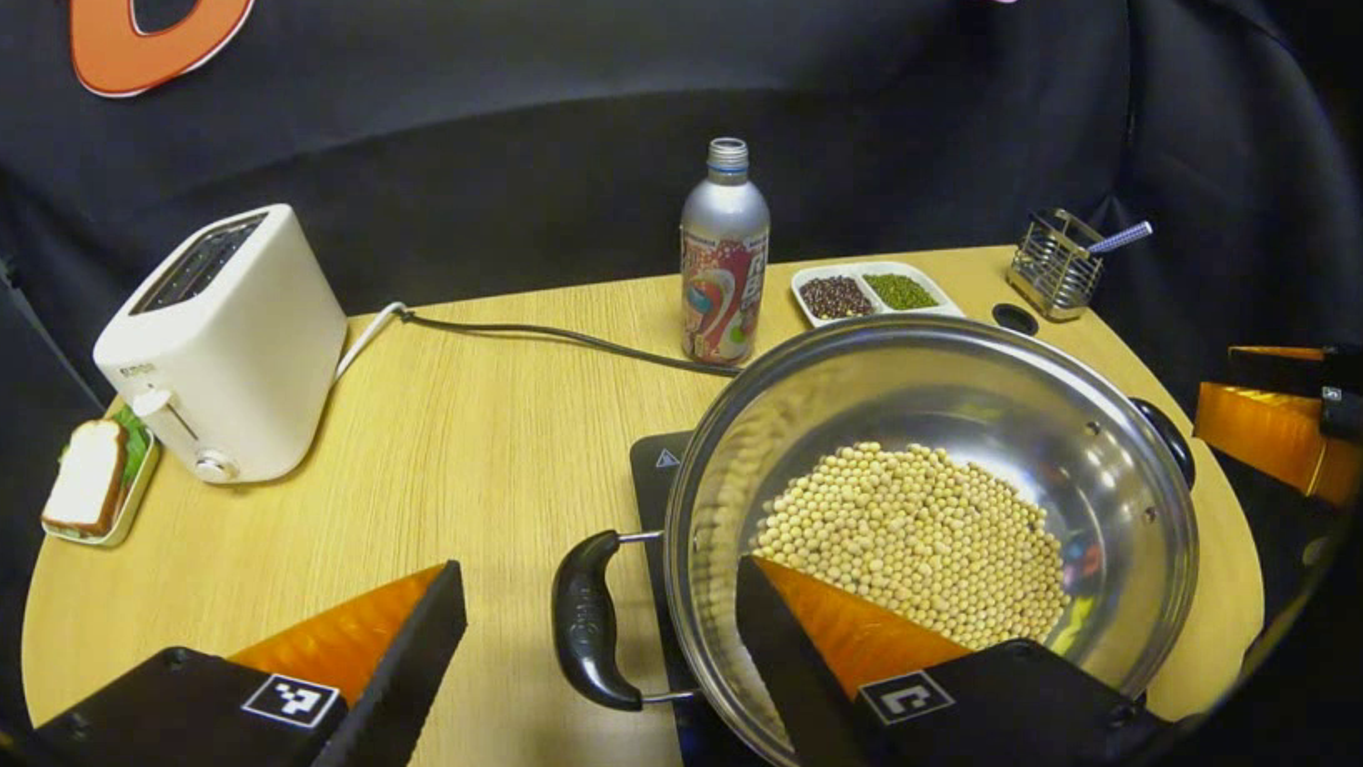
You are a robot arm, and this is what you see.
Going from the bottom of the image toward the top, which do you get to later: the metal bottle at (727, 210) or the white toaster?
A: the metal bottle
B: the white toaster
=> A
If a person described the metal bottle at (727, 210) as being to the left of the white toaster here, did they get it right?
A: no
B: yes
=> A
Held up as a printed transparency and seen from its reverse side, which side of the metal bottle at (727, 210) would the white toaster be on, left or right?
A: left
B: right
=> B
